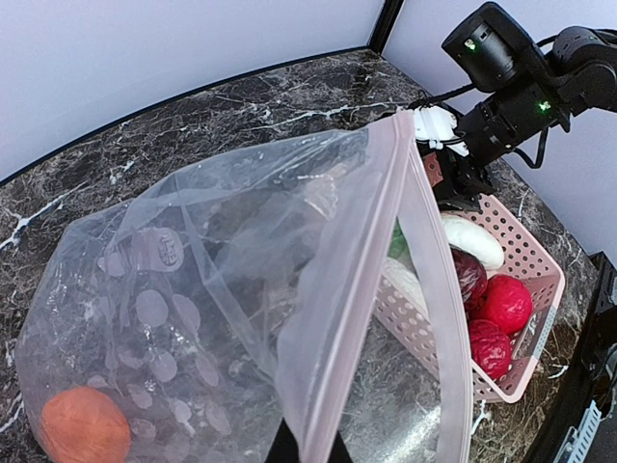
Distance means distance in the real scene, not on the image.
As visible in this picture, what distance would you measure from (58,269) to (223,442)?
24.8 cm

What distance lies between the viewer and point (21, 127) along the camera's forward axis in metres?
0.321

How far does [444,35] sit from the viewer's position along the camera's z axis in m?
0.586

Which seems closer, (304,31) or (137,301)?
(137,301)

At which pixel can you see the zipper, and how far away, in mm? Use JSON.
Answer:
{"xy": [436, 280], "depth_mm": 116}

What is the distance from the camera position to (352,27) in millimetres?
625

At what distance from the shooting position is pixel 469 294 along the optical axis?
325mm

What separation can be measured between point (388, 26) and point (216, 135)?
530 millimetres

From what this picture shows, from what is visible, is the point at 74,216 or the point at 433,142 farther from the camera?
the point at 74,216

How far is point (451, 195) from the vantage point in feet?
0.988

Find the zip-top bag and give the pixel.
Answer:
[222, 280]

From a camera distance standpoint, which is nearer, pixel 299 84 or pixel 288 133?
pixel 288 133

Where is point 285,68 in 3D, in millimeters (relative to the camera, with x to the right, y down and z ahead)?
(-27, -301, 558)

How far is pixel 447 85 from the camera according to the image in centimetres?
64.8

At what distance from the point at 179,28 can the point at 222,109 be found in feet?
0.471

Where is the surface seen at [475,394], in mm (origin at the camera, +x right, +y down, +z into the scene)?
(178, 163, 276)

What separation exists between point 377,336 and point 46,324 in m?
0.352

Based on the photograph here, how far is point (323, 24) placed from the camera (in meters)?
0.572

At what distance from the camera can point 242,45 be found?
1.631 ft
